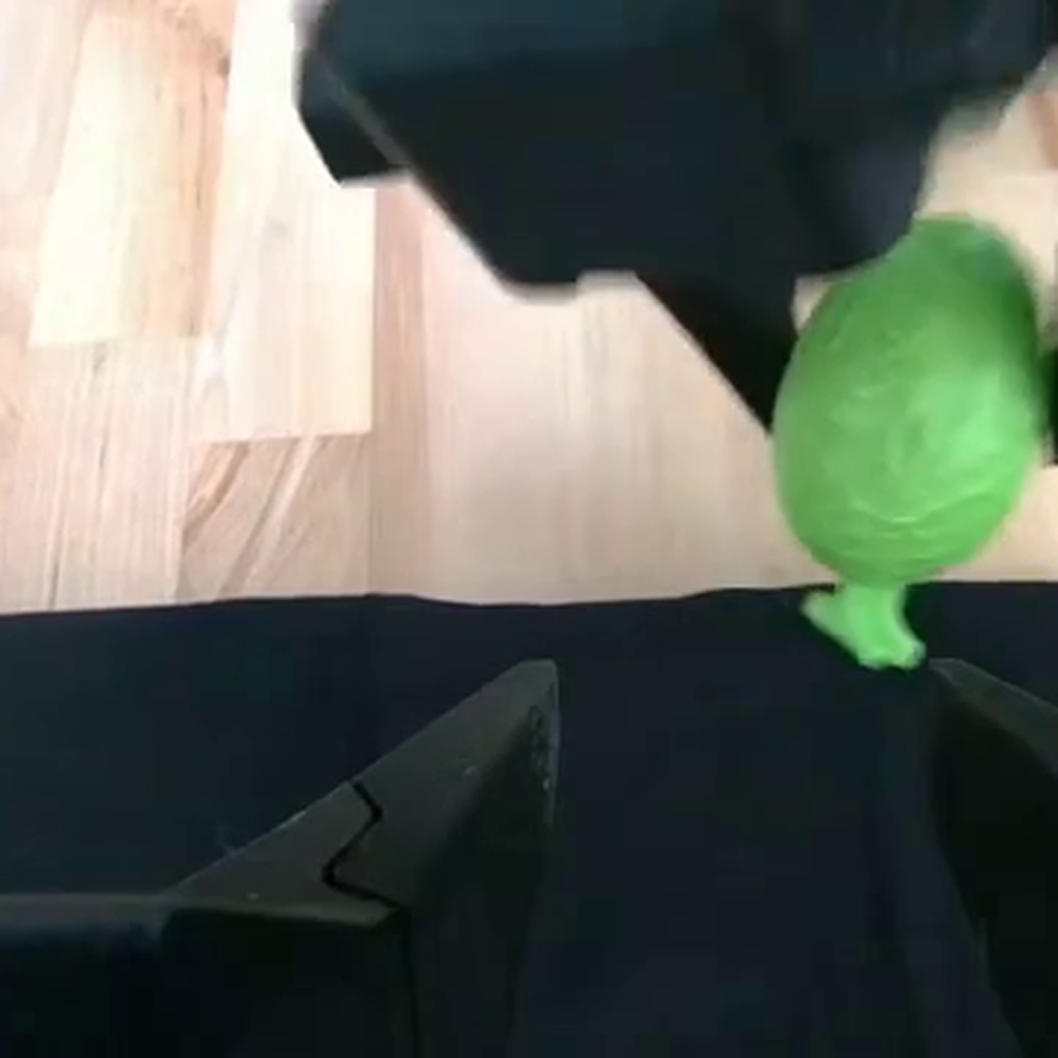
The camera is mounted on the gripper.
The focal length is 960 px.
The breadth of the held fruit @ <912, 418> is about 47 mm.
